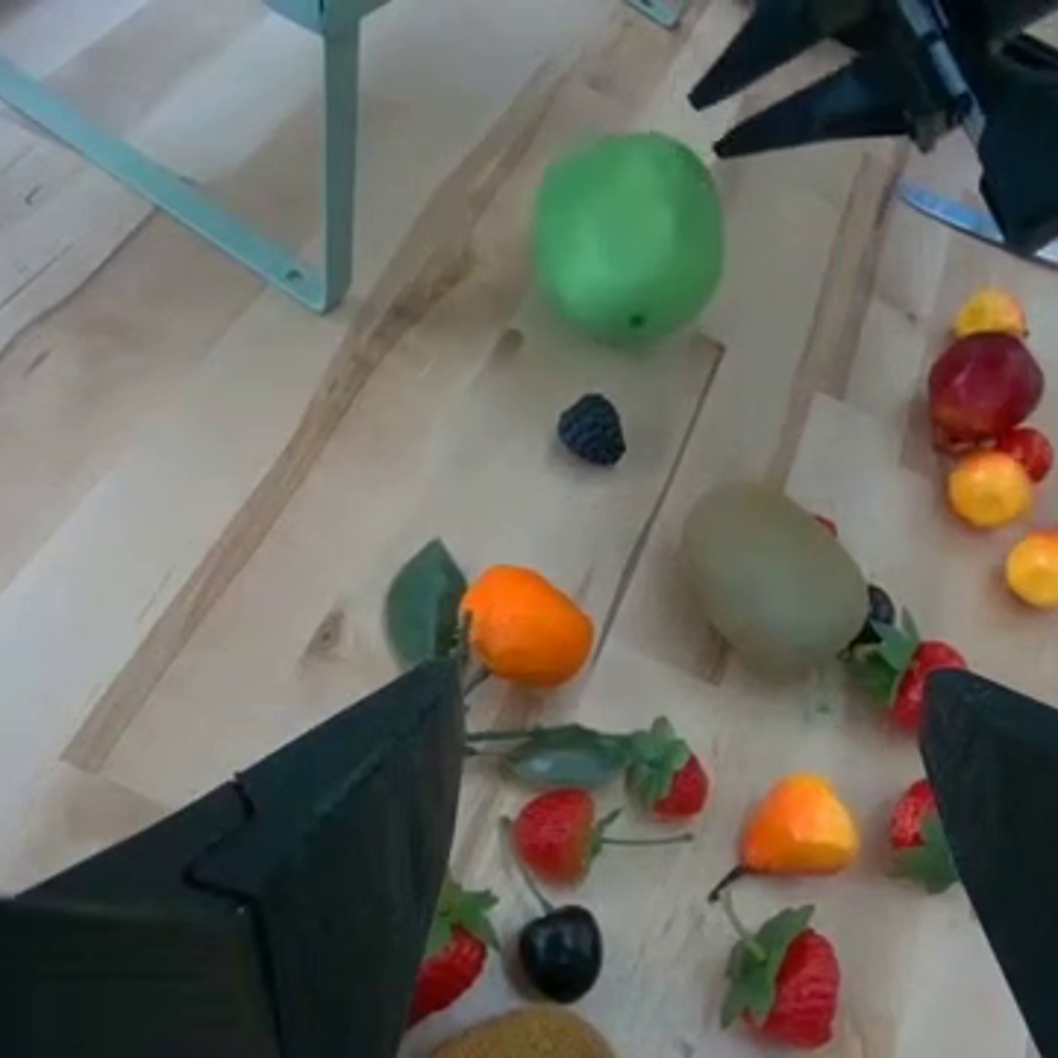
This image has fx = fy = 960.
[request] If the arm carries something sideways from the orange fruit located at (533, 630) to the kiwi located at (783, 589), which direction does it move across the picture, left or right?
[reply] right
[request] Counting pixel columns from the left edge, does the kiwi sit in a lower-numbered column than the orange fruit located at (533, 630)?
[reply] no
